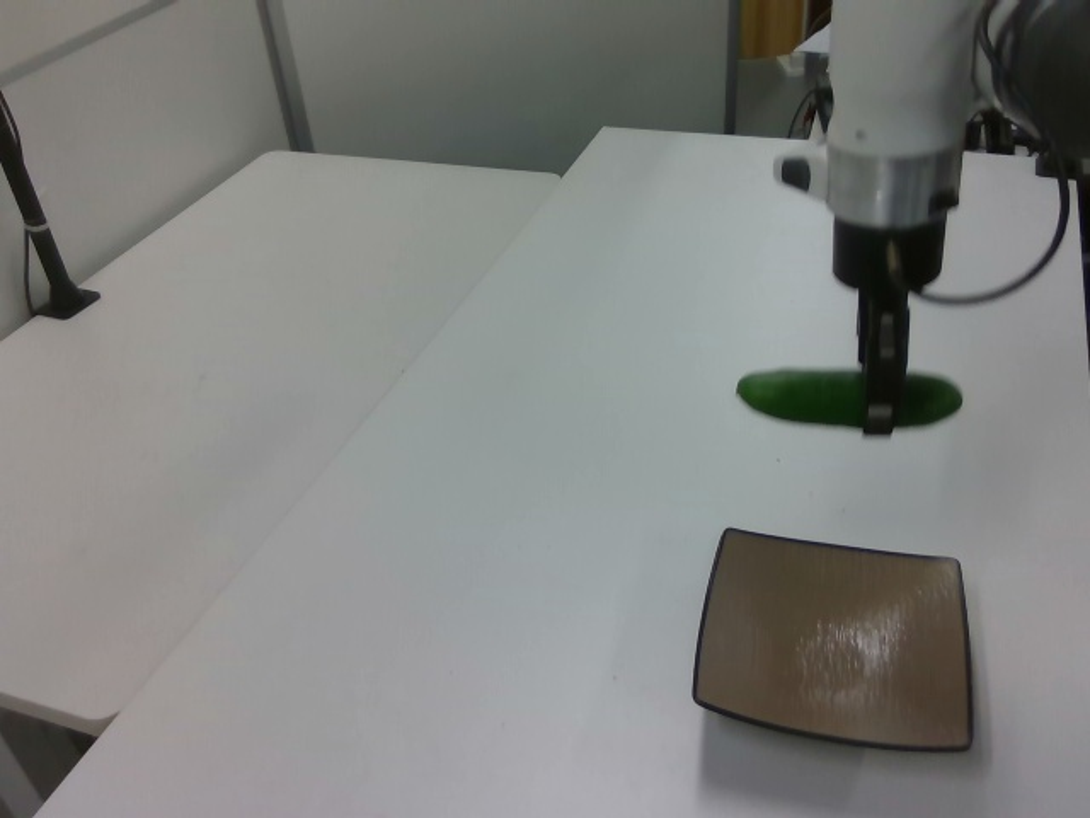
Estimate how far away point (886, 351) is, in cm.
71.9
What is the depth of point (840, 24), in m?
0.647
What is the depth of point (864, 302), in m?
0.780
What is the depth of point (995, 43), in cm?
63.3
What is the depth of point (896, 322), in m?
0.731
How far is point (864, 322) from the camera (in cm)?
75.9
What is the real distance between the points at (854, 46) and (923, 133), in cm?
7.1
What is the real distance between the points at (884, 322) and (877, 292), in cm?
2.4
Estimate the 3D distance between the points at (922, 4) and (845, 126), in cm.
8.9
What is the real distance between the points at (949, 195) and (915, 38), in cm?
11.4
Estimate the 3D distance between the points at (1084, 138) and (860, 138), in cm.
13.0
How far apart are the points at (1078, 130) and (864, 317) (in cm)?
20.3
